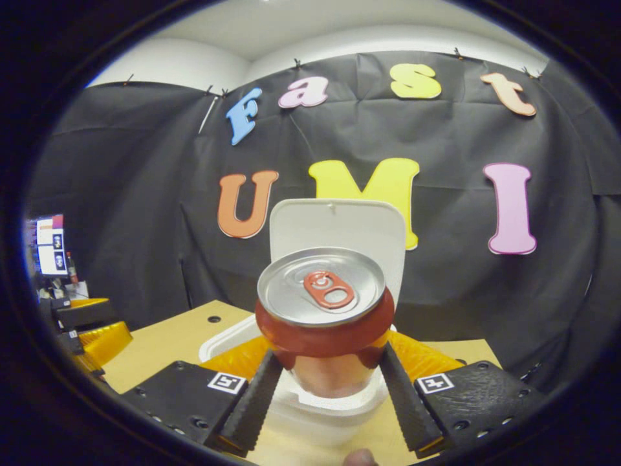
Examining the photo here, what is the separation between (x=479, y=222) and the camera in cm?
41.2

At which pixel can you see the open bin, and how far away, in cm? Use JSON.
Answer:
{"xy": [221, 340], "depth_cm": 20.5}

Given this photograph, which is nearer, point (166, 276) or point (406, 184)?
point (406, 184)

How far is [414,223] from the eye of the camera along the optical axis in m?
0.514

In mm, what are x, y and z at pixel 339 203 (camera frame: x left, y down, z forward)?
(-36, -43, 258)

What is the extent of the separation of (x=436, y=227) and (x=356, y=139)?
1.296ft

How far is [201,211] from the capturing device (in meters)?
0.902

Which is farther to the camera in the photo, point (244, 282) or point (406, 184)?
point (244, 282)

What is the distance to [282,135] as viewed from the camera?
0.728 meters

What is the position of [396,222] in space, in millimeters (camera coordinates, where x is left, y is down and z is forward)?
(-102, -14, 230)

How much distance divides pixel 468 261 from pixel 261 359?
22.13 inches

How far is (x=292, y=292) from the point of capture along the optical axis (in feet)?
0.281

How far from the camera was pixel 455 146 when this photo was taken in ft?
1.457

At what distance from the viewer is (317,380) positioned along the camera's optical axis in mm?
90

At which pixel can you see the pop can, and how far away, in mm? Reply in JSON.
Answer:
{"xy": [323, 310], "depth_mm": 76}

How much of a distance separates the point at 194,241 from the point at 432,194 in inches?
40.67

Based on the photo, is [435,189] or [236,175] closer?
[435,189]

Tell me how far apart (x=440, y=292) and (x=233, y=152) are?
1.027m

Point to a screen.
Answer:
[50,246]

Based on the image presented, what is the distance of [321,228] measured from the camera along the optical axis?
274 millimetres
